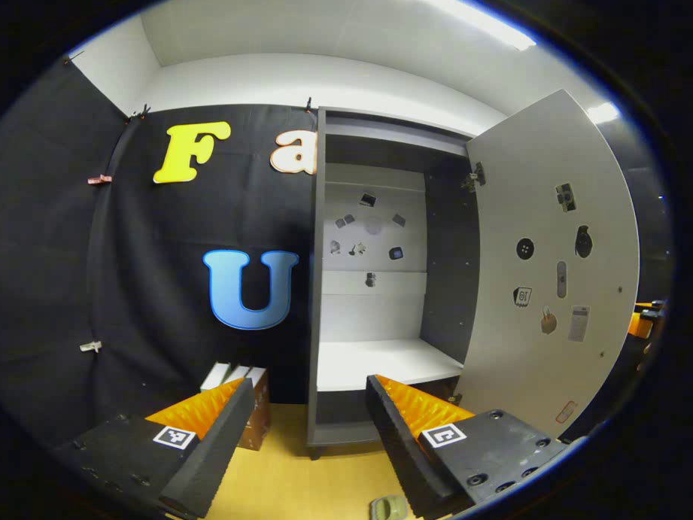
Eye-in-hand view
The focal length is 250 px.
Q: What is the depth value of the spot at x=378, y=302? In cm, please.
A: Approx. 74.1 cm
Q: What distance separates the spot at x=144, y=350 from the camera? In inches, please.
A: Approx. 23.9 in
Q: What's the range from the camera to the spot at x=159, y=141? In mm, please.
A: Approx. 649 mm
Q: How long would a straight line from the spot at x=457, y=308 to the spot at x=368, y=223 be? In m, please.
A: Approx. 0.390 m
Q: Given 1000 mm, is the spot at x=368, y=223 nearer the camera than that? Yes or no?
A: Yes
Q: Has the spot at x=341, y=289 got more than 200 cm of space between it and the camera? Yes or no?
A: No
